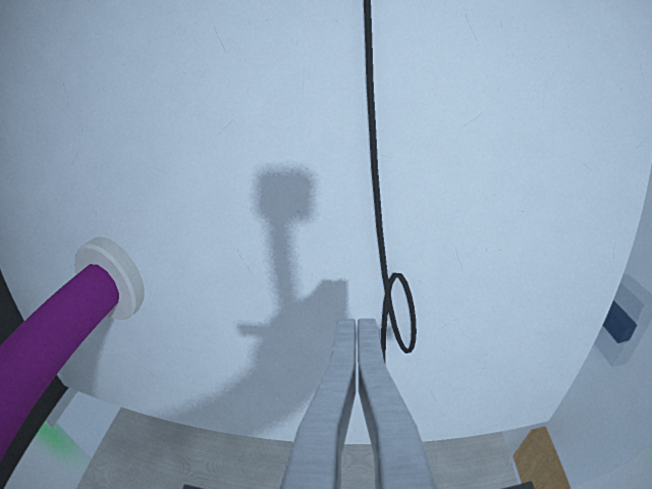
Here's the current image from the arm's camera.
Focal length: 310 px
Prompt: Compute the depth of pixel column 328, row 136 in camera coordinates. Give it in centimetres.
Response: 20 centimetres or so.

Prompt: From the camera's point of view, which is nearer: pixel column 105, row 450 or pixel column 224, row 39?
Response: Pixel column 224, row 39 is in front.

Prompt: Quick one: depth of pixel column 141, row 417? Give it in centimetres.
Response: Its depth is about 59 centimetres.

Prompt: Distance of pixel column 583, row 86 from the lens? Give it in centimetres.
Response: The depth is 16 centimetres.

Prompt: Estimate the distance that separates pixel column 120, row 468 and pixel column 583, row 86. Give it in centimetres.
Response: Around 93 centimetres, point to point.

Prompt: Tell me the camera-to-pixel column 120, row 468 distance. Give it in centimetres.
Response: Around 45 centimetres.

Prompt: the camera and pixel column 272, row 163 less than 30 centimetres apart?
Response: Yes.

